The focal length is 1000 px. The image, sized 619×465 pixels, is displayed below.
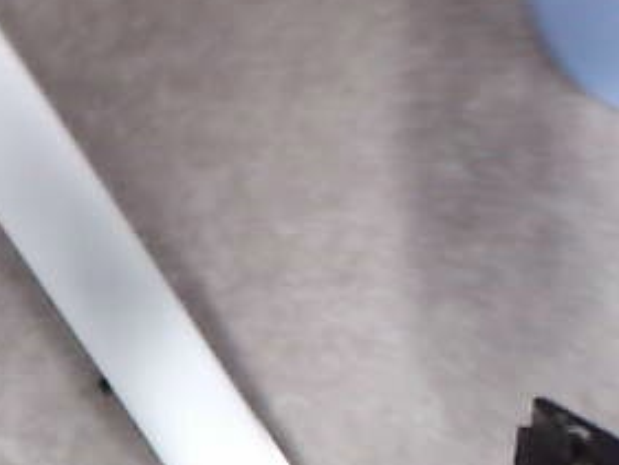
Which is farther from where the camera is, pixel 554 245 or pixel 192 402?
pixel 554 245

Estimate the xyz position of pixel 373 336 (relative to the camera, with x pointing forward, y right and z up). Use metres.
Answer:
(0.207, 0.013, -0.021)

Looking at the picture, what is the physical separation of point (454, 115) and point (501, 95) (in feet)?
0.038

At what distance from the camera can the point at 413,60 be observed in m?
0.215

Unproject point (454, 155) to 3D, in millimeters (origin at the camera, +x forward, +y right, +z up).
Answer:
(215, 30, 16)

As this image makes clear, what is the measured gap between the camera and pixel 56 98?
19.5cm

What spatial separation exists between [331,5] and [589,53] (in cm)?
5.3

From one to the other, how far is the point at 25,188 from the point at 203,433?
0.055m

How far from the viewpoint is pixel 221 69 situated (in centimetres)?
20.3

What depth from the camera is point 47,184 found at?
17.5 centimetres

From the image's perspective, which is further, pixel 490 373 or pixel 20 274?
pixel 490 373

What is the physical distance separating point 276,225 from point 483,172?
47 mm

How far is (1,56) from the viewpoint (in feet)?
0.566

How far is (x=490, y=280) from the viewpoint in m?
0.214

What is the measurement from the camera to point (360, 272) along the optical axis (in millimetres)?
207

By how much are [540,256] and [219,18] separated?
0.084 metres

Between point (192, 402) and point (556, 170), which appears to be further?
point (556, 170)

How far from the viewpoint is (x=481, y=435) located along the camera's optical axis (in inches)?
8.29

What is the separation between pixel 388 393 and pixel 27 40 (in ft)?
0.334

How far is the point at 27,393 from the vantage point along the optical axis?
188 mm

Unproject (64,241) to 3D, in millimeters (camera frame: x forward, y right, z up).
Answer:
(178, -44, -2)
